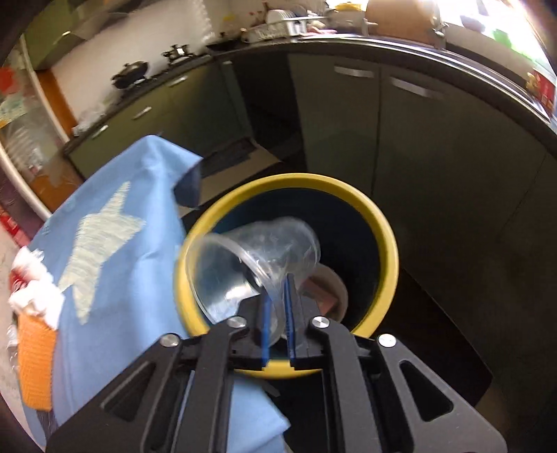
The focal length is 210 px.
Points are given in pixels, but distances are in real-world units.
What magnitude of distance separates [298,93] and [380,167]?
41.0cm

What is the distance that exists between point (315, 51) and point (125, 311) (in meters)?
0.719

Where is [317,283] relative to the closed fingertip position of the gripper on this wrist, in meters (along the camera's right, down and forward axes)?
(0.067, 0.054, 0.208)

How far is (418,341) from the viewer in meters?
0.575

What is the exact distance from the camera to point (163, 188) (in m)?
0.269

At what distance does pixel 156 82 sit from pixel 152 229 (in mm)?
1414

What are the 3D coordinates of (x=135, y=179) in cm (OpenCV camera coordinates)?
(-22.2, -7.6, 28.0)

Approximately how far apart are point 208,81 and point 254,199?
55.25 inches

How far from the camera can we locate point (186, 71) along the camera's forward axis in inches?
41.55

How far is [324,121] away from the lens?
2.192 ft

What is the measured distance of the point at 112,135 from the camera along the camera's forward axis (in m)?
1.054

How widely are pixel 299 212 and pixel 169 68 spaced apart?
1.722 metres

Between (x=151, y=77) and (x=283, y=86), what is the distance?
1226mm

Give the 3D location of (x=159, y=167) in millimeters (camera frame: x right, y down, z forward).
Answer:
(-185, -97, 294)

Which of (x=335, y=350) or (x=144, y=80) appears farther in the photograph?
(x=144, y=80)

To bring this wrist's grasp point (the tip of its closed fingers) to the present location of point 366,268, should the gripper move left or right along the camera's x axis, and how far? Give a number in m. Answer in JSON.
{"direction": "right", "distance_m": 0.105}

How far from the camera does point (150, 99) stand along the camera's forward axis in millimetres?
1061

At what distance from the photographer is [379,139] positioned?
1.650 feet

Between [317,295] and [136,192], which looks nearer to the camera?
[136,192]

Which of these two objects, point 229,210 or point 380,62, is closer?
point 229,210

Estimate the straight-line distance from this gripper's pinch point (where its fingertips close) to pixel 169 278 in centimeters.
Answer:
12.7

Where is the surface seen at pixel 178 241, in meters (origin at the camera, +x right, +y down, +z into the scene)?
(-0.123, 0.017, 0.251)

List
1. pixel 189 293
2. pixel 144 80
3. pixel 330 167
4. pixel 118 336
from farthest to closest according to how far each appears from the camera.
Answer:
pixel 144 80
pixel 330 167
pixel 189 293
pixel 118 336

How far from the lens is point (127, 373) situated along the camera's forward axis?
1.77 inches

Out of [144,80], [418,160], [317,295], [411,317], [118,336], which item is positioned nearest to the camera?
[118,336]

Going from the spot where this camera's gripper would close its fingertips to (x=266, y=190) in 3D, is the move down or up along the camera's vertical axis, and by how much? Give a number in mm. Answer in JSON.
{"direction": "up", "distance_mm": 86}

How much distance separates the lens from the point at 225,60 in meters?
0.995
